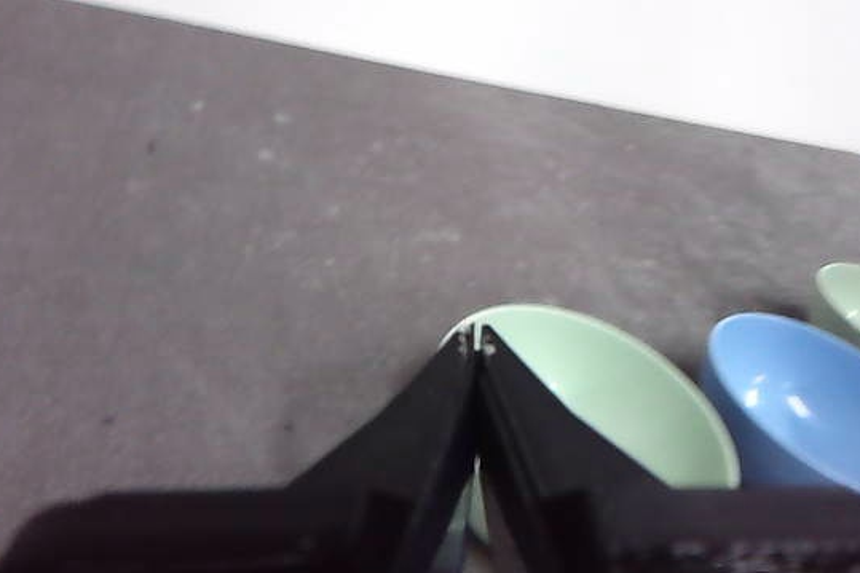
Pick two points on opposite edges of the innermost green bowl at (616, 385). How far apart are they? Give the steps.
Physical size ~ 12.7 cm
Opposite edges: (513, 305), (738, 476)
Size in pixels = sqrt((738 - 513)**2 + (476 - 305)**2) = 283 px
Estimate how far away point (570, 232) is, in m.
0.594
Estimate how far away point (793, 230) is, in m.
0.764
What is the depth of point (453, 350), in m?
0.119
